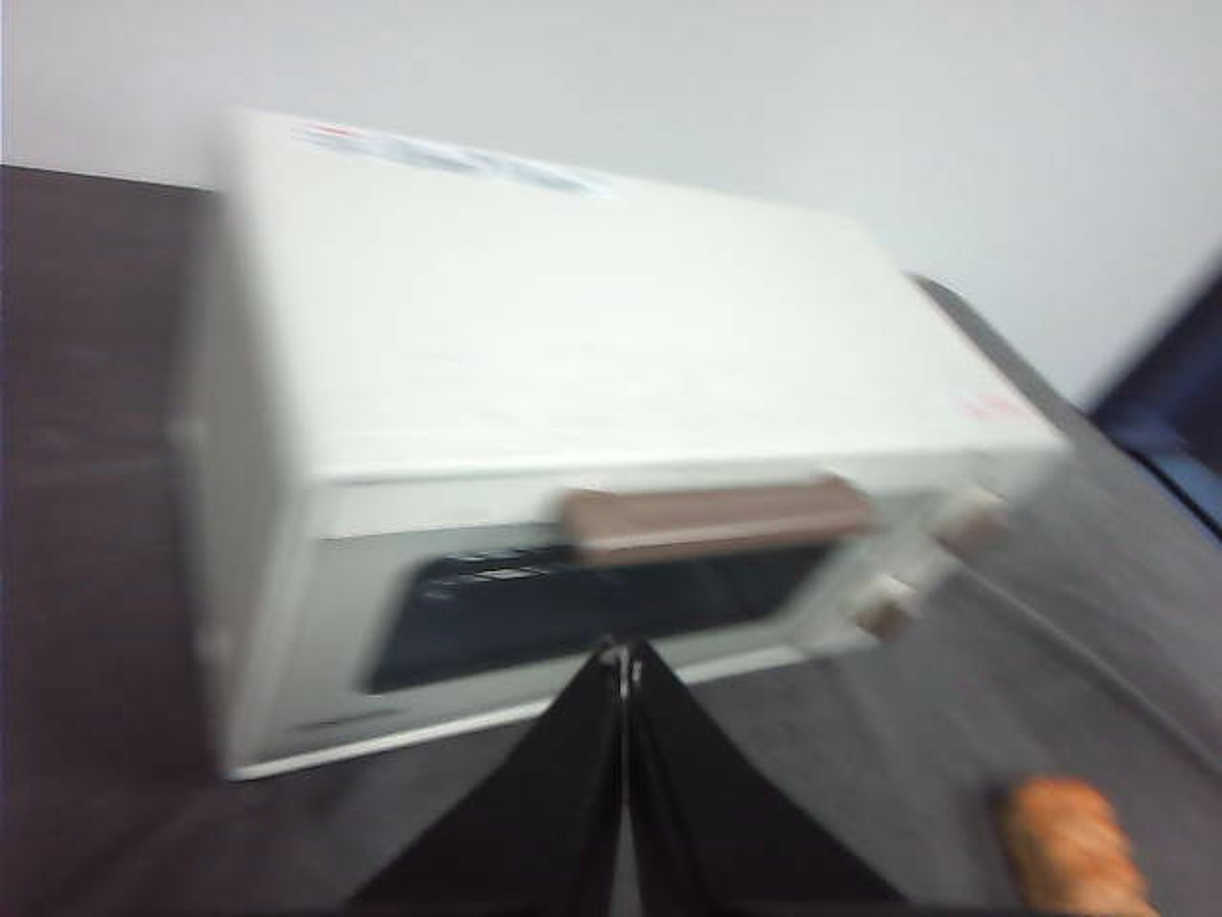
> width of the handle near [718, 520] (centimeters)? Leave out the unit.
2.4
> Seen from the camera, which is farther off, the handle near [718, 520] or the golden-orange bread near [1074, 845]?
golden-orange bread
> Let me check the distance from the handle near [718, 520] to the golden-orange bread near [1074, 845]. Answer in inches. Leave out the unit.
13.0
